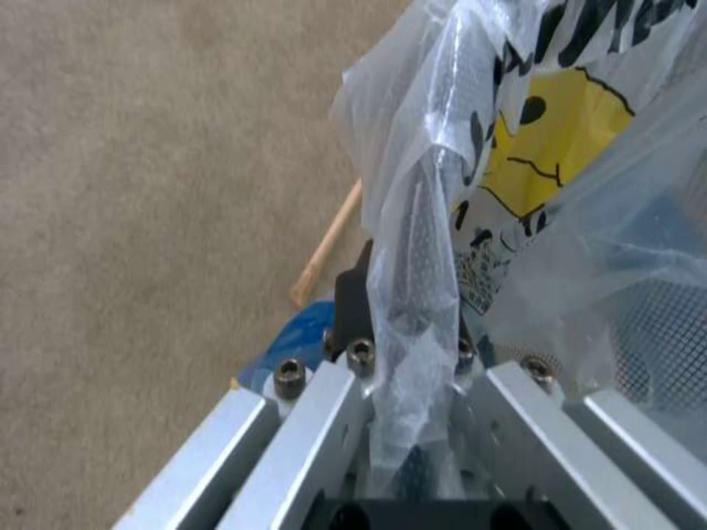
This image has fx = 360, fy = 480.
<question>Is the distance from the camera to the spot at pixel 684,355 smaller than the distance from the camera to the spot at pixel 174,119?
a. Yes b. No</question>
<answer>a.</answer>
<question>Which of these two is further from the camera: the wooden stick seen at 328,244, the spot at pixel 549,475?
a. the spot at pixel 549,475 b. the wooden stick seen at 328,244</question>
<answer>b.</answer>
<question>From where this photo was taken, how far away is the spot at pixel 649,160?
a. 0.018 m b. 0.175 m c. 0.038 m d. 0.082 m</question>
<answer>b.</answer>
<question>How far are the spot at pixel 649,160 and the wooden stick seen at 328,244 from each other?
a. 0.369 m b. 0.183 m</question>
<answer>a.</answer>
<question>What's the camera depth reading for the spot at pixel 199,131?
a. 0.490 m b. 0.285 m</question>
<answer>a.</answer>
